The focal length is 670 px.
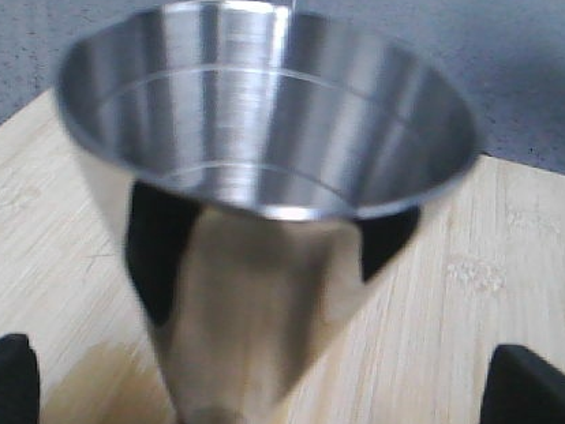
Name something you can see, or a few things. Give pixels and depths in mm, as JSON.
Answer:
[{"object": "steel cup", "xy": [254, 209], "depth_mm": 58}]

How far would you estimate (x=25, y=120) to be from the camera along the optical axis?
26.7 cm

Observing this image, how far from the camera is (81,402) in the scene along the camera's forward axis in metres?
0.171

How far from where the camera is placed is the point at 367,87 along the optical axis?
93 millimetres

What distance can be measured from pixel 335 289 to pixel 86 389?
0.125 metres

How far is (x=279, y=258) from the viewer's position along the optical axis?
0.063 meters

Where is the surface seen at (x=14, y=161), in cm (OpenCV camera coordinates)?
(-9.9, -1.9, 24.6)

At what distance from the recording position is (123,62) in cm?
8.5

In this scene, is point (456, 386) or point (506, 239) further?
point (506, 239)

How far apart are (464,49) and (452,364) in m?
0.297

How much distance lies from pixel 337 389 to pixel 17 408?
0.334 ft

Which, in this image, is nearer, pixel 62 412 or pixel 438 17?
pixel 62 412

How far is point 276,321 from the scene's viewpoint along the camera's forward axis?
72 mm

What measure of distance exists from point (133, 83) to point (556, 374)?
2.97 inches

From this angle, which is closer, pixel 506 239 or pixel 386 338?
pixel 386 338

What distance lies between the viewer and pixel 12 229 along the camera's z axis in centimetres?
21.7

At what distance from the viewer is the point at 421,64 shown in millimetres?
88

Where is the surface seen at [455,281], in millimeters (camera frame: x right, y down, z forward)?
(58, 23, 230)
